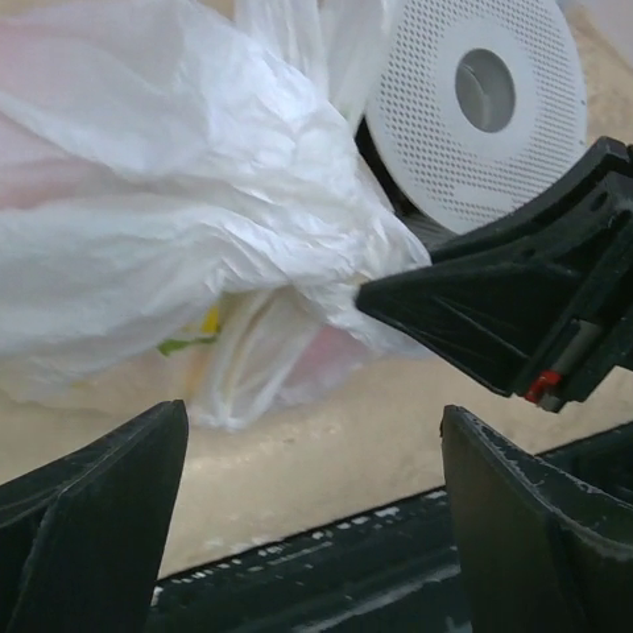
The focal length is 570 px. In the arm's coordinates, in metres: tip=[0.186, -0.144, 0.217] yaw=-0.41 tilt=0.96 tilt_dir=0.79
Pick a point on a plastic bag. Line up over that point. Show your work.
Plastic bag: at (79, 197)
Going straight down, the gripper lands at: (165, 370)
Gap right in the image ≈ -0.053 m
Gap up in the image ≈ 0.063 m
Image right, in the arm's axes = (cos(yaw), sin(yaw)) = (cos(-0.41), sin(-0.41)) = (0.917, -0.399)
Image up, in the arm's axes = (-sin(yaw), cos(yaw)) = (0.399, 0.917)
Move = gap right * image right + gap up * image up = -0.053 * (0.917, -0.399) + 0.063 * (0.399, 0.917) = (-0.023, 0.079) m
Goal = tip + move = (0.186, -0.144) + (-0.023, 0.079) = (0.163, -0.065) m
Distance to move = sqrt((-0.023)^2 + 0.079^2) = 0.082 m
Lined up before moving (within 0.02 m)? 0.082 >= 0.02, so no
